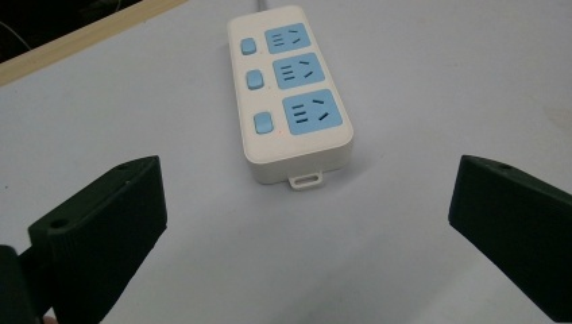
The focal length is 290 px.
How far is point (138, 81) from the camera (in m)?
0.281
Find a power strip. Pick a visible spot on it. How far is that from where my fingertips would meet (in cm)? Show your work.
Where the fingertips would meet: pixel (311, 181), depth ≈ 11.4 cm
Power strip: pixel (297, 130), depth ≈ 18.8 cm
Forward = object depth - fingertip depth = 18.8 - 11.4 = 7.4 cm
Right of the fingertips ≈ -0.2 cm
Down from the fingertips ≈ -2.8 cm
Distance = sqrt(forward^2 + right^2 + down^2) = sqrt(7.4^2 + (-0.2)^2 + (-2.8)^2) = 7.9 cm
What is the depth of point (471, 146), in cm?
19.9
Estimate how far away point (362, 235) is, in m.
0.176
